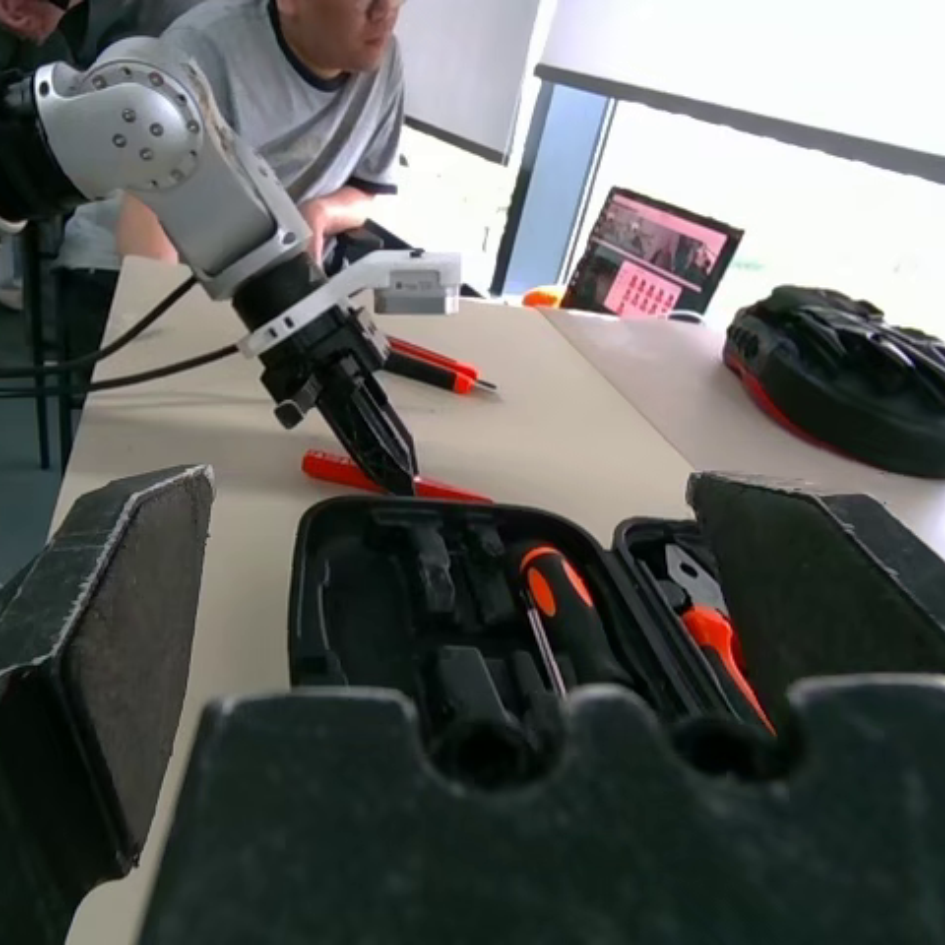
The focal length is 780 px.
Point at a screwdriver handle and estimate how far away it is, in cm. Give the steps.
Location: (554, 581)
Edge pixels: (548, 631), (596, 607)
Apparent span = sqrt((596 - 548)**2 + (631 - 607)**2) = 54 px
Actual span ~ 2.2 cm
Distance = focal length * actual span / apparent span = 780 * 2.2 / 54 = 31.8 cm
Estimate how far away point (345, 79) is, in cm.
105.2
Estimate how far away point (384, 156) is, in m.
1.203
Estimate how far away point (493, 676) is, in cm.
28.3
